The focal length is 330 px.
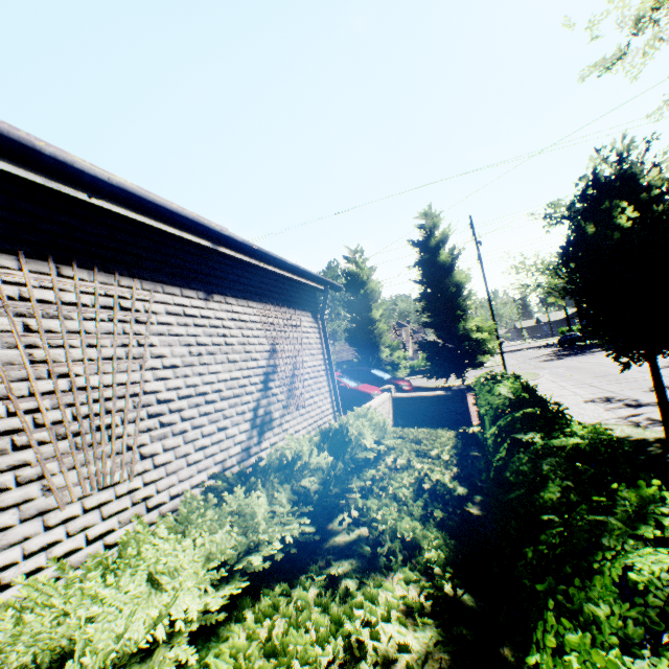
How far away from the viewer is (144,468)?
3.06 m

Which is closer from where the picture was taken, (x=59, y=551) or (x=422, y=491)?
(x=59, y=551)

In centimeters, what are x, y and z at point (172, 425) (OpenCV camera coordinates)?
(-166, 94, 343)

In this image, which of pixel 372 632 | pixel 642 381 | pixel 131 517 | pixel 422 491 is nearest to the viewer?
pixel 372 632

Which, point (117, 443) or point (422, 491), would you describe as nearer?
point (117, 443)

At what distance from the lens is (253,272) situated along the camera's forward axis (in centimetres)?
543

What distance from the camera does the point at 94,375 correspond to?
282 centimetres

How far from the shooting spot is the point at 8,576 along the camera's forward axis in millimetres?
2096

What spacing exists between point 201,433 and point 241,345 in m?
1.40

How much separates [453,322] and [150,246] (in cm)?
2037

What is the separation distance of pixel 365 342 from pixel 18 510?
21915 mm

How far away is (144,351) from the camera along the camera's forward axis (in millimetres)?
3270

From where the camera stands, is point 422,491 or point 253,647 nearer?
point 253,647

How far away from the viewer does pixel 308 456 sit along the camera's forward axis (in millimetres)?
4266

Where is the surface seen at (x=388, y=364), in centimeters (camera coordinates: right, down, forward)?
(373, 206, 2316)

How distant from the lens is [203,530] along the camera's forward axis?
9.21ft

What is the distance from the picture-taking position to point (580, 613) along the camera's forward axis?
1.60 meters

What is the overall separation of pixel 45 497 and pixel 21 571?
0.43m

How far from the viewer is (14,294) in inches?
95.1

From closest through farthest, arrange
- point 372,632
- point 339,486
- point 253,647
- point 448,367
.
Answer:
point 253,647 < point 372,632 < point 339,486 < point 448,367

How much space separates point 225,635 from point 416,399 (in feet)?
33.1

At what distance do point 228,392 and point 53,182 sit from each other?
106 inches

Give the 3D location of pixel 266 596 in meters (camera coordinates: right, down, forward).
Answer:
(-0.57, 2.19, 2.80)
